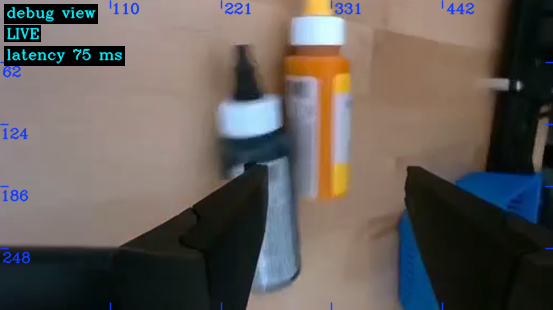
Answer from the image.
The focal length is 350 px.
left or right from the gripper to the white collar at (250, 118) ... left
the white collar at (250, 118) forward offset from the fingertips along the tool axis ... 54 mm
